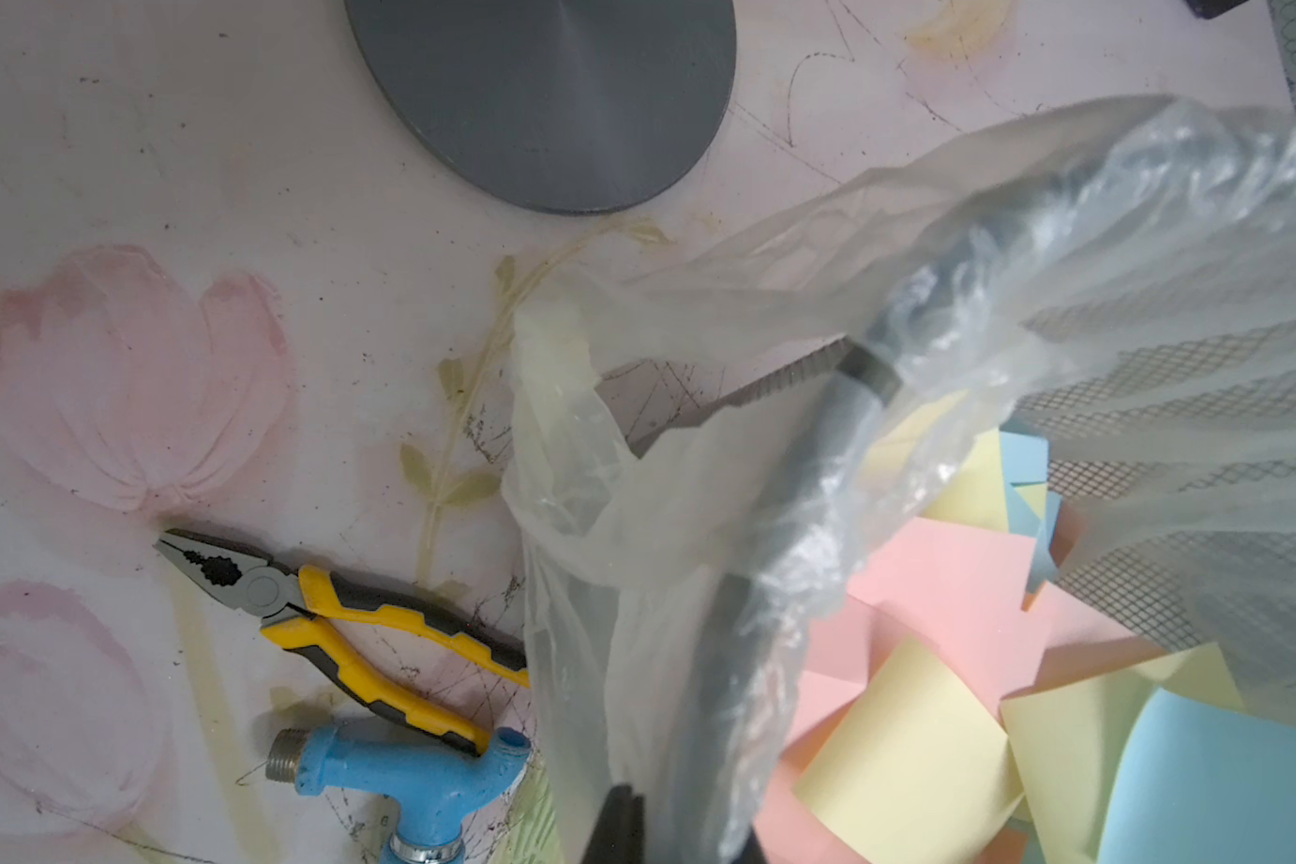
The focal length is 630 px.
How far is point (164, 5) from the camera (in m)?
0.271
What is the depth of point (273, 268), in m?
0.286
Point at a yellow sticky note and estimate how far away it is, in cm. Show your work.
Location: (911, 783)
Endpoints: (863, 856), (982, 703)
Apparent size = sqrt((982 - 863)^2 + (856 - 703)^2) = 194 px
True size: about 5.9 cm
Distance = focal length * true size / apparent size = 630 * 5.9 / 194 = 19.2 cm
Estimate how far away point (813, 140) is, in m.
0.377
